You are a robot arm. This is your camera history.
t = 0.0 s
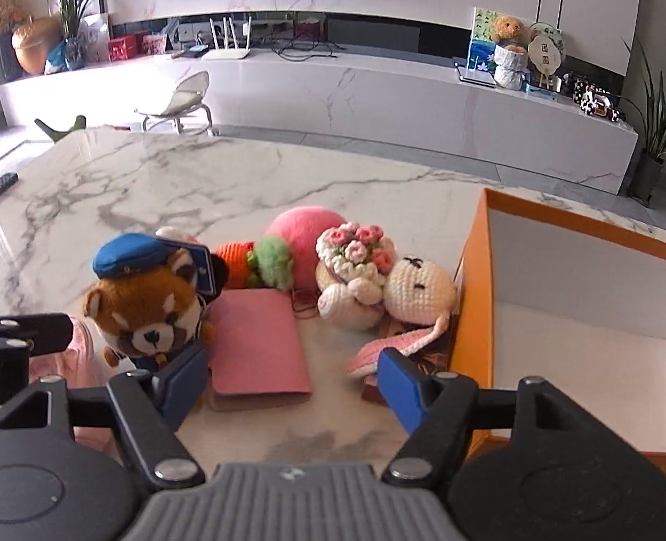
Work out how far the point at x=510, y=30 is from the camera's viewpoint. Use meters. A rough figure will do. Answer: 1.3
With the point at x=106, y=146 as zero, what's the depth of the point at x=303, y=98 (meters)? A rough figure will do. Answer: 0.9
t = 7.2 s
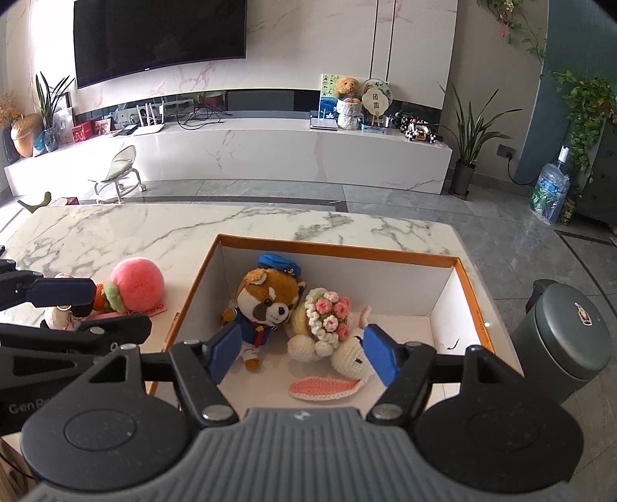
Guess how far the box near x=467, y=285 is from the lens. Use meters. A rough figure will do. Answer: 0.3
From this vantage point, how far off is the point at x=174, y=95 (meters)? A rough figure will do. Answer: 1.5
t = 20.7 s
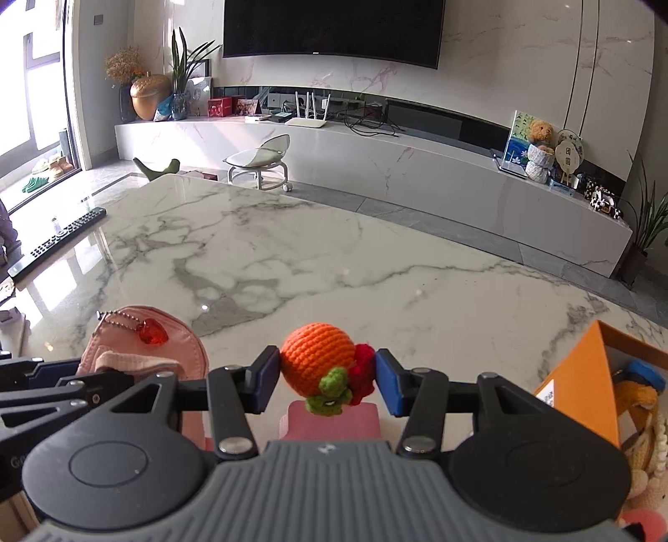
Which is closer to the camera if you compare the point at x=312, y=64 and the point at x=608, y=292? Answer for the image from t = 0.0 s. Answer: point at x=608, y=292
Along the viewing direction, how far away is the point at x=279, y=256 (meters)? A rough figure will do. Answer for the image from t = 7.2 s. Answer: 0.3
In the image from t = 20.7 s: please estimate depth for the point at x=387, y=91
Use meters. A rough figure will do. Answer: 1.4
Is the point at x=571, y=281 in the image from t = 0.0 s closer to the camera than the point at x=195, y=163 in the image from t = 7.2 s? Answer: yes
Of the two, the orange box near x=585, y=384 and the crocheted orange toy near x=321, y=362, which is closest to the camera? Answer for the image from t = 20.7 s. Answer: crocheted orange toy
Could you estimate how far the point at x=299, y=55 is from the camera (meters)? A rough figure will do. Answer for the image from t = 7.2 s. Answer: 1.3
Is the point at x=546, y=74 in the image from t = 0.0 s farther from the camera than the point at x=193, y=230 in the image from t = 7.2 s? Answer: yes
